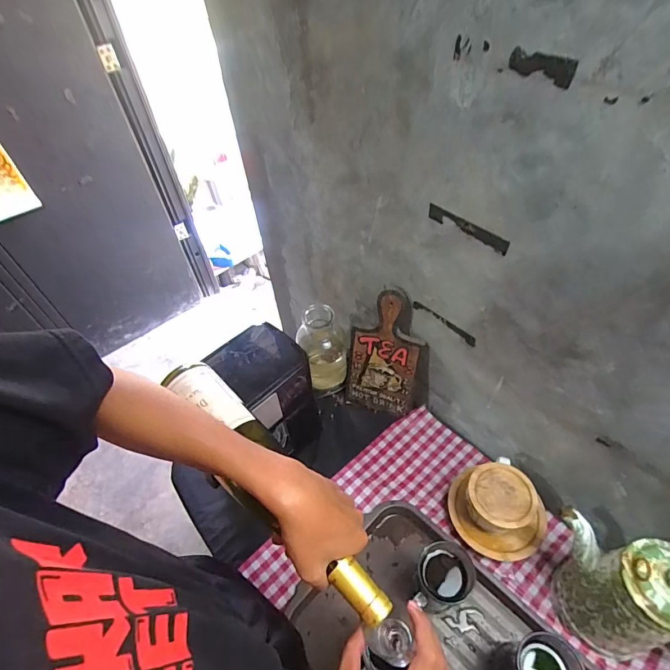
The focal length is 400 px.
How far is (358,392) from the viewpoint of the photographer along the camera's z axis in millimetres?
857

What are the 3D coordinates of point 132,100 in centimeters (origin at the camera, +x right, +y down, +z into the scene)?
(-65.3, -75.1, 129.1)

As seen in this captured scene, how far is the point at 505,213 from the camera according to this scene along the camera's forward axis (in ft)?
1.58

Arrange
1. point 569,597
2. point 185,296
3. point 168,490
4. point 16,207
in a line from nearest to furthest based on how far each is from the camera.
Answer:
1. point 569,597
2. point 16,207
3. point 168,490
4. point 185,296

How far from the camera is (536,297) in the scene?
0.51 meters

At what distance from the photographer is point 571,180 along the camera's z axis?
40.6 cm

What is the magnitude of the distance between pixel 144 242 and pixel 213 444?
161.9cm

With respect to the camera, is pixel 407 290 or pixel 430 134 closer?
pixel 430 134

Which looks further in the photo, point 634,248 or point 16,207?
point 16,207

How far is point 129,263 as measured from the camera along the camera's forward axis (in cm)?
175.2

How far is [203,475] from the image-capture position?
2.532 feet

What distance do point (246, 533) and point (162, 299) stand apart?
5.049ft

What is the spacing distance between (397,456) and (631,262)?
0.53m

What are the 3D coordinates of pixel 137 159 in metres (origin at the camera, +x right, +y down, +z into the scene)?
(-0.707, -0.622, 1.424)

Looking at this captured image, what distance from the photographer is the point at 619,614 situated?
1.642 feet

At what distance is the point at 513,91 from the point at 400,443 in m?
0.62

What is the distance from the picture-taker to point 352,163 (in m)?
0.62

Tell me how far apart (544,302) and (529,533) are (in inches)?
15.75

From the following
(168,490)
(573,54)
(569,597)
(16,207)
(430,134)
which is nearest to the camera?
(573,54)

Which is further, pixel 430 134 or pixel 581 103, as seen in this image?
pixel 430 134

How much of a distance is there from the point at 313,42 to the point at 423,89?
178 mm

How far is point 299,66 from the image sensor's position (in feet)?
1.92

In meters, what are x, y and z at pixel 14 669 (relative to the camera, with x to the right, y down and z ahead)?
(-0.141, 0.147, 0.166)
